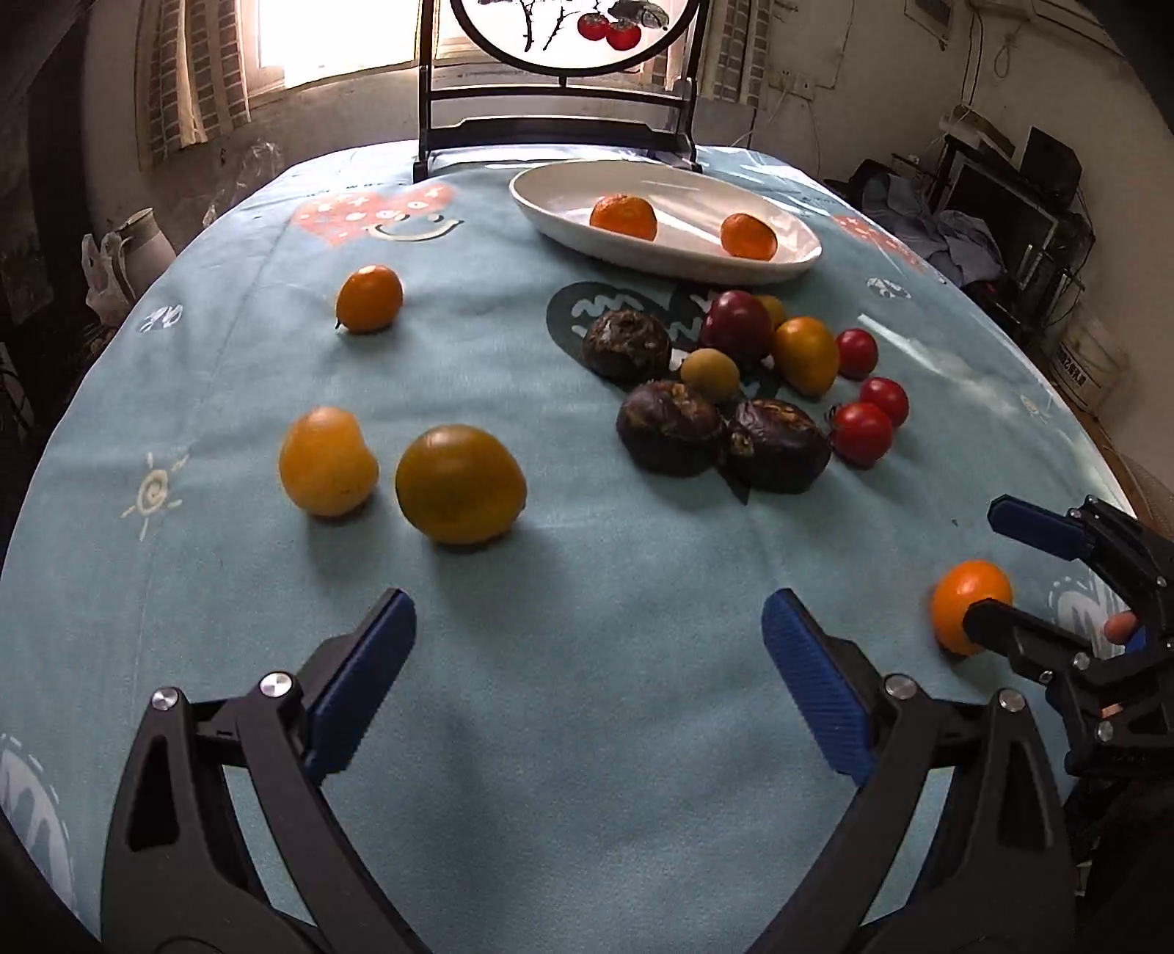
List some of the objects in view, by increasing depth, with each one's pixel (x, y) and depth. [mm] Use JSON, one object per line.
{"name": "small yellow fruit", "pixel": [456, 484], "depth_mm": 128}
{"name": "small yellow fruit", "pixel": [326, 467], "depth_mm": 130}
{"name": "dark brown dried fruit", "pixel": [666, 427], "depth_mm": 162}
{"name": "dark brown dried fruit", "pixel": [771, 445], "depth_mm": 162}
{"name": "red cherry tomato", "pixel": [861, 433], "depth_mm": 178}
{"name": "small yellow fruit", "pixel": [711, 372], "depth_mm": 194}
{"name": "dark brown dried fruit", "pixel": [624, 346], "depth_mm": 198}
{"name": "red cherry tomato", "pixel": [886, 394], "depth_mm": 198}
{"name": "small yellow fruit", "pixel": [805, 352], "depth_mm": 203}
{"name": "small yellow fruit", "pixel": [369, 301], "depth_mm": 205}
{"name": "red cherry tomato", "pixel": [737, 324], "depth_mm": 207}
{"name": "red cherry tomato", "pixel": [858, 349], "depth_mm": 224}
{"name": "orange tangerine", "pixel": [634, 216], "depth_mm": 260}
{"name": "white oval plate", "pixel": [558, 198], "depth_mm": 346}

